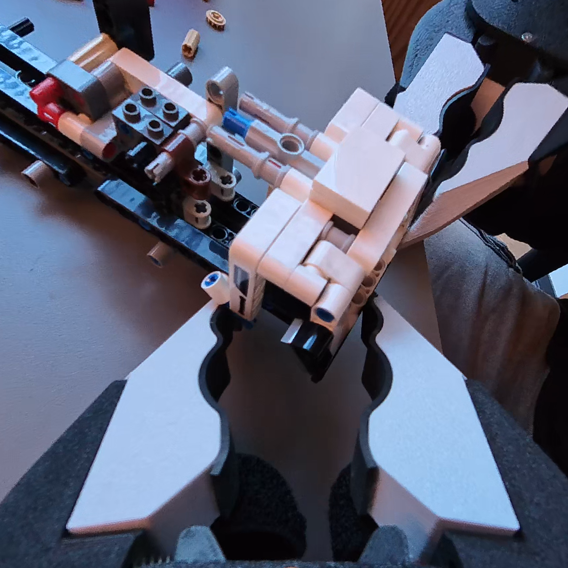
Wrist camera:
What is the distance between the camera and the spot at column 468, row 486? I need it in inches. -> I'd say 2.4 in.
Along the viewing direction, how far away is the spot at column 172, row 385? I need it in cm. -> About 8.9 cm.
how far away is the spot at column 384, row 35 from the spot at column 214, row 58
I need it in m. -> It comes to 0.196 m.
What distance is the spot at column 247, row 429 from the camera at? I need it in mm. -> It's about 144 mm away.
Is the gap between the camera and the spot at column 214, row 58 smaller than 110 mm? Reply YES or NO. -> NO.
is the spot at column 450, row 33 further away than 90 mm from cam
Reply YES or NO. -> YES.
